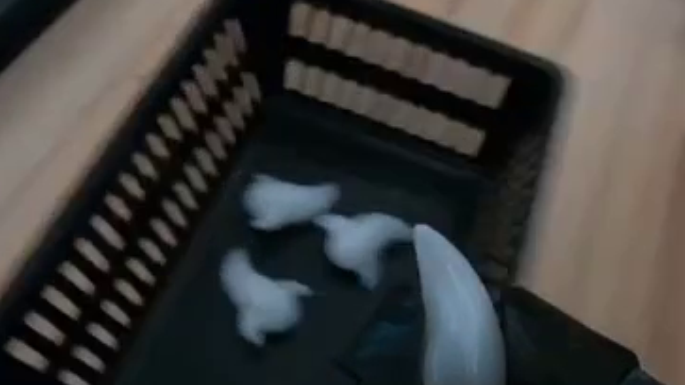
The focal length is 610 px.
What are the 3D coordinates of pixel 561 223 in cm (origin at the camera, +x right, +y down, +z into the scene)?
(8.2, 1.2, 22.1)

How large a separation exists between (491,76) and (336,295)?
8.7cm

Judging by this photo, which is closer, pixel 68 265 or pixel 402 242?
pixel 68 265

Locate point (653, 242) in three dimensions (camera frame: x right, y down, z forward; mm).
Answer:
(118, 19, 219)

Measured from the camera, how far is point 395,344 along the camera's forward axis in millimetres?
80

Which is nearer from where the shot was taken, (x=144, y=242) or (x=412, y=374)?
(x=412, y=374)

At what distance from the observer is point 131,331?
186 mm

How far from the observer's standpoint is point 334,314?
196 millimetres

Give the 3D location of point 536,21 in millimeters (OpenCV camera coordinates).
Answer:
(88, -78, 270)

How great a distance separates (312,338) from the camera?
192 millimetres

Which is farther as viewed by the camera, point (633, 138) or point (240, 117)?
point (633, 138)

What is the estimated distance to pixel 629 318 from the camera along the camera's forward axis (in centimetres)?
20.4

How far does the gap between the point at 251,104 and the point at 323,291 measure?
7.1cm

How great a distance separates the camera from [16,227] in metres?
0.209

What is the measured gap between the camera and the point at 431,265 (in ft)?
0.338

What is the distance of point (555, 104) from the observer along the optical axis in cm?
17.8

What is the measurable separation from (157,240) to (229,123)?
47mm

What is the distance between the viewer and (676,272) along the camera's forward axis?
0.213 m

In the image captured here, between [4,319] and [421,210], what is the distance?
12.7 centimetres

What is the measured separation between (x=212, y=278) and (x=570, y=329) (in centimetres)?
13.8

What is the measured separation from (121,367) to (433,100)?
0.127 metres

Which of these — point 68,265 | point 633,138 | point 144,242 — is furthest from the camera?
point 633,138

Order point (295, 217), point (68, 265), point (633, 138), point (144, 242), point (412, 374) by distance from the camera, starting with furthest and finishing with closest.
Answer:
point (633, 138) > point (295, 217) > point (144, 242) > point (68, 265) > point (412, 374)
